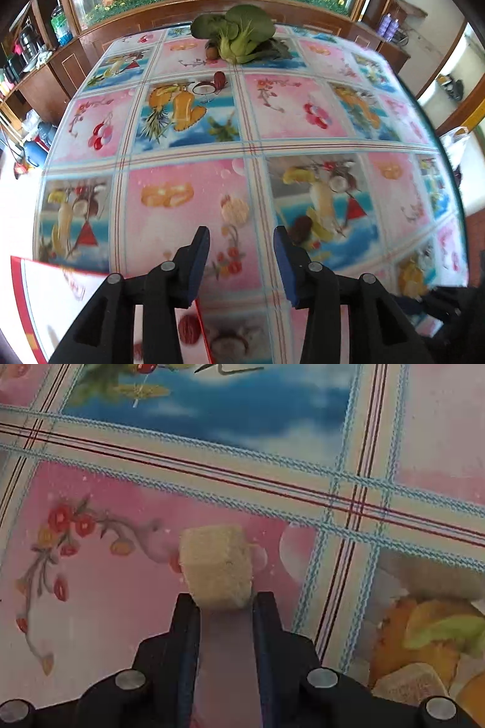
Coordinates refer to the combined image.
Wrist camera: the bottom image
Q1. For a 1 cm opening, is the pale cube near (216, 566) narrow enough? Reply YES or NO.
A1. NO

Q2. I want to know how far the pale cube near (216, 566) is from the camera.
A2. roughly 11.0 cm

